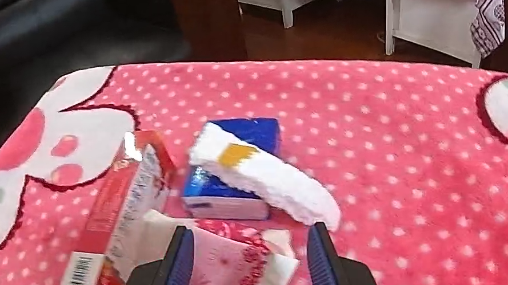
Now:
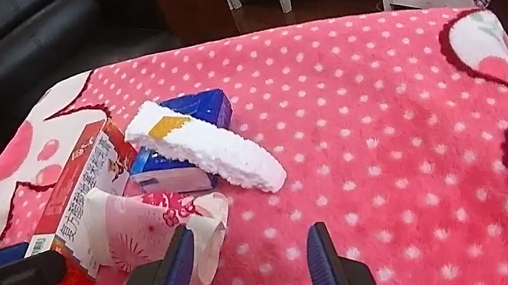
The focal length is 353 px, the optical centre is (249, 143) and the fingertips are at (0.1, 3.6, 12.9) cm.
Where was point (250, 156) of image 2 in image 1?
[316, 195]
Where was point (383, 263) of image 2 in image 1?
out of view
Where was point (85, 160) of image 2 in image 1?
[132, 174]
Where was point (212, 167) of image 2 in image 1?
[280, 203]
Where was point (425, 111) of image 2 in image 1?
[464, 170]
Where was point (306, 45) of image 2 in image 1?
[353, 85]
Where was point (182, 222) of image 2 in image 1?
[263, 260]
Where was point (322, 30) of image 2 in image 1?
[369, 73]
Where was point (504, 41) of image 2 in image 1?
out of view
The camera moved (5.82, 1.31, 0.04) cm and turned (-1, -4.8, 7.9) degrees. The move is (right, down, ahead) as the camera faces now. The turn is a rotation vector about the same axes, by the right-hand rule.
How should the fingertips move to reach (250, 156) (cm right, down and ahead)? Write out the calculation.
In image 1: (316, 195)
Lens distortion: small
Without the rotation = (316, 195) rotated by (1, 4.8, -7.9) degrees = (353, 178)
Disparity in x = 353 − 250 = 103 px
Pixels from centre = 353 − 249 = 104 px
Depth = (focal length × move right − pixels from centre × move ahead) / disparity = (353 × 5.82 − 104 × 0.04) / 103 = (2054.46 − 4.16) / 103 = 2050.3 / 103 = 19.9 cm
Right of the camera = (x − centre x) × depth / focal length = (250 − 249) × 19.9 / 353 = 0.1 cm
Down from the camera = (y − centre y) × depth / focal length = (156 − 143) × 19.9 / 353 = 0.7 cm
Offset = (right, down, depth) − fingertips = (0.1, 0.7, 19.9) − (0.1, 3.6, 12.9) = (0.0, -2.9, 7.0) cm
Between the fingers? no
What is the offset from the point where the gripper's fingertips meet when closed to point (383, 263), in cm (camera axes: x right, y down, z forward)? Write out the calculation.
In image 1: out of view, so can't triangulate
Estimated depth ≈ 14.9 cm
Right of the camera ≈ 6.2 cm
Down from the camera ≈ 5.6 cm
Offset = (right, down, depth) − fingertips = (6.2, 5.6, 14.9) − (0.1, 3.6, 12.9) = (6.1, 2.0, 2.0) cm
Between the fingers? no
